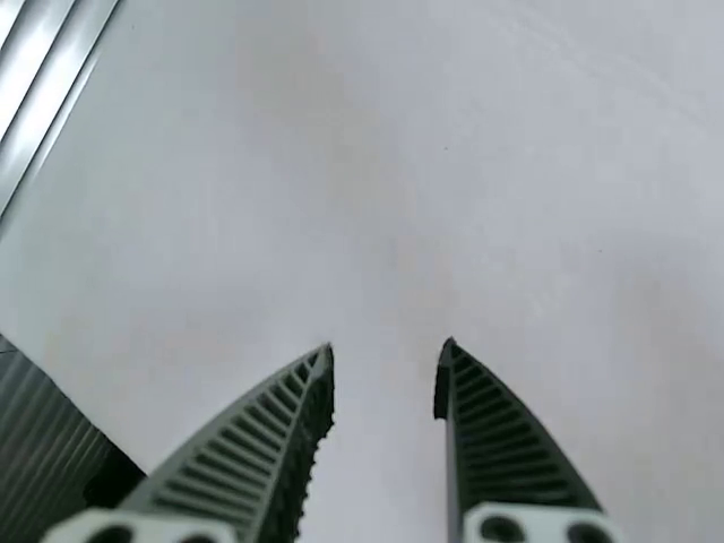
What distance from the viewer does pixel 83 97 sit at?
0.28 meters

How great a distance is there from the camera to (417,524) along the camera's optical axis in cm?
23.7

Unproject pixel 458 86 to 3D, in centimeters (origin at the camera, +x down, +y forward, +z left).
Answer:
(-8.3, 22.9, -4.3)

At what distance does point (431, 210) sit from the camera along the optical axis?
232mm

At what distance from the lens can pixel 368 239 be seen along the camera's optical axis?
0.24m

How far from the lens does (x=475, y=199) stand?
227mm

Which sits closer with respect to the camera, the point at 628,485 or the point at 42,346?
the point at 628,485

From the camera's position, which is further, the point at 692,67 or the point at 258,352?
the point at 258,352

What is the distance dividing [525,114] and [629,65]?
0.04 metres

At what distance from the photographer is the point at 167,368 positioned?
10.65 inches

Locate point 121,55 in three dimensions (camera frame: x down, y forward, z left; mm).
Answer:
(-114, 272, 128)

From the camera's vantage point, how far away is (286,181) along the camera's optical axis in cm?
25.1

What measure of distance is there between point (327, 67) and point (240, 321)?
0.432 feet

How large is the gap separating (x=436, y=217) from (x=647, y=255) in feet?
0.29

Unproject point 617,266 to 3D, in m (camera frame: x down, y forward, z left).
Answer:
(-0.002, 0.213, -0.106)

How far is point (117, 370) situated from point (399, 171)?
0.610ft

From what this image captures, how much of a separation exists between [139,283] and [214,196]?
6.3 centimetres

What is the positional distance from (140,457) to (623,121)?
0.941ft

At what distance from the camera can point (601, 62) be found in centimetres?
21.4

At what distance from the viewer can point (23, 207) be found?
0.29 meters

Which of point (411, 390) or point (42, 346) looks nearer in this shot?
point (411, 390)
